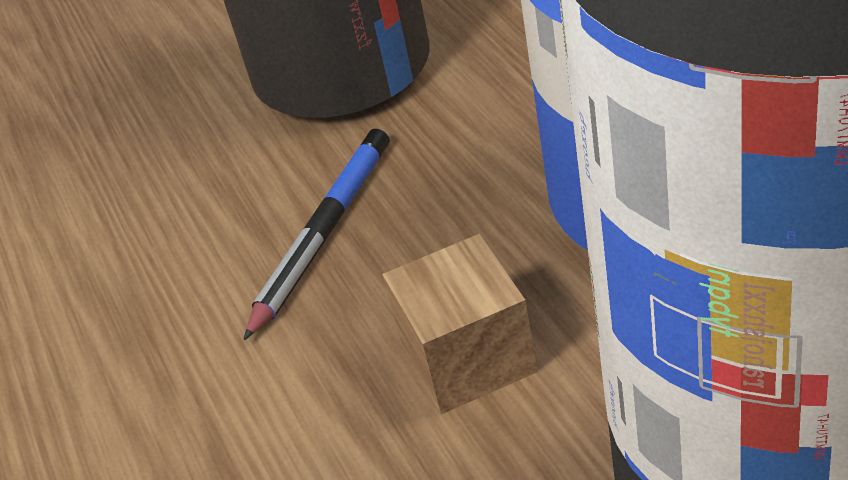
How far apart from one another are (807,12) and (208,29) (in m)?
0.349

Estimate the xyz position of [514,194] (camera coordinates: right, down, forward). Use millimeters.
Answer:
(27, -14, 380)

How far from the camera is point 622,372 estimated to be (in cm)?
23.4

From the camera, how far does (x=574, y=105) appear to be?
0.672ft

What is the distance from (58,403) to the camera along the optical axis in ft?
1.149

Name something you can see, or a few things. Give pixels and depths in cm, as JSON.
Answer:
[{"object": "pen", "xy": [316, 231], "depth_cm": 37.3}]

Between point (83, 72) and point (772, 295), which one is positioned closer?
point (772, 295)

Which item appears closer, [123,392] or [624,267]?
[624,267]

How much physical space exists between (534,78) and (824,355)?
148 millimetres

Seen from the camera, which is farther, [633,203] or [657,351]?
[657,351]

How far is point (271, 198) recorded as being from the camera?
39.8cm

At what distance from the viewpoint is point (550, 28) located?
303mm

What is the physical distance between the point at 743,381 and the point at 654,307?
0.019 metres

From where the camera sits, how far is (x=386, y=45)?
15.88 inches

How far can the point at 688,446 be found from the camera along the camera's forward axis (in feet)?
0.751

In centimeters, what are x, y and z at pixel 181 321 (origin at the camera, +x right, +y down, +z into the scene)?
(-7.0, 2.4, 36.5)

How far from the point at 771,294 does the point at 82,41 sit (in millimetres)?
357

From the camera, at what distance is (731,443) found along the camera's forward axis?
221mm
